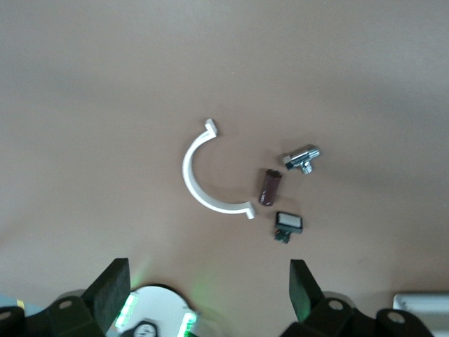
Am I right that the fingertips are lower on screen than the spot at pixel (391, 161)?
Yes.
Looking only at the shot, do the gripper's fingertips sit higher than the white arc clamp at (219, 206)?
No.
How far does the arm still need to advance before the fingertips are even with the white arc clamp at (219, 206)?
About 13.8 in.
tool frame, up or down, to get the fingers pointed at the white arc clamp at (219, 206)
Down.
